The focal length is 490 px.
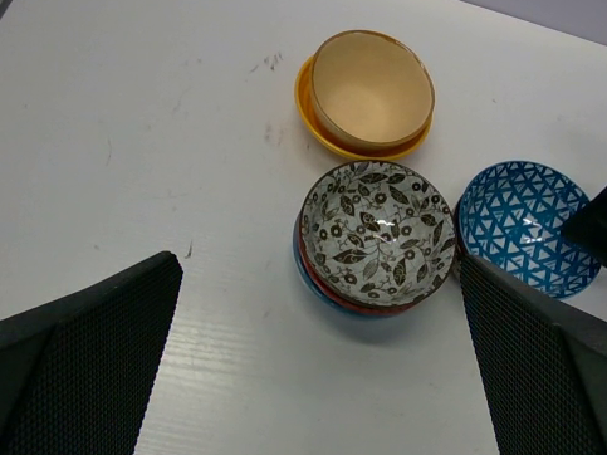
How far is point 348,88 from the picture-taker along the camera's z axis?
1.468ft

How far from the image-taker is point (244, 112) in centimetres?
45.8

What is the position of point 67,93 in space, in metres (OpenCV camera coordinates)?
(-0.205, -0.117, 0.436)

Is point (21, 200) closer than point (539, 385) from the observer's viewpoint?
No

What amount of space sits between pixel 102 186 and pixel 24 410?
0.353 m

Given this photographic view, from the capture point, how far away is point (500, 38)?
55.8 centimetres

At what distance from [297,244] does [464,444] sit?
20.2 centimetres

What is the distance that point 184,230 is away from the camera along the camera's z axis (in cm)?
40.6

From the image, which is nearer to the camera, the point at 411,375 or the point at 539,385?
the point at 539,385

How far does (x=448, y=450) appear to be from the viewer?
374 mm

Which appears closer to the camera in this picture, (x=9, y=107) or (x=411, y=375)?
(x=411, y=375)

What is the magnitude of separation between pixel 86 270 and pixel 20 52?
21.7cm

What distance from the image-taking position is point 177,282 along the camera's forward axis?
0.504 feet

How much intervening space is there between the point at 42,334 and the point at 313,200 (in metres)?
0.280

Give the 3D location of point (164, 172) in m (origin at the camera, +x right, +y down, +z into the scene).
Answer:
(-0.117, -0.047, 0.422)

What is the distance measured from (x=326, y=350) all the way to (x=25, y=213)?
255mm

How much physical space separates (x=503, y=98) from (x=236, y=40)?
0.958 feet

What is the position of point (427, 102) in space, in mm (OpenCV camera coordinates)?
(108, -108, 415)

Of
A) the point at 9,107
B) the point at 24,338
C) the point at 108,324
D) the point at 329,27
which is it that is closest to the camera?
the point at 24,338

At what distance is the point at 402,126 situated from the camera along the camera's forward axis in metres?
0.432

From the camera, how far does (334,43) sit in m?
0.412

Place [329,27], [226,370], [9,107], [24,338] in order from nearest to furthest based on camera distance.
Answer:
[24,338], [226,370], [9,107], [329,27]

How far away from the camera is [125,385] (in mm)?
118
